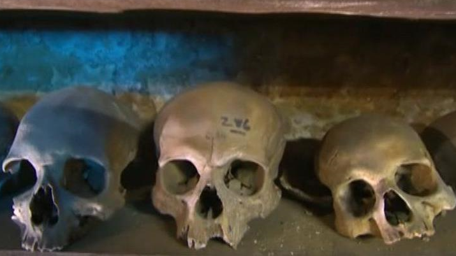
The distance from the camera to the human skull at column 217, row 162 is 121 cm.
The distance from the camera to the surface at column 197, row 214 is 121 cm.
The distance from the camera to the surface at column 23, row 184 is 137 cm.
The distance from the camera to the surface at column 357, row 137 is 125 cm.
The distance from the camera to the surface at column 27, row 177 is 137 cm.
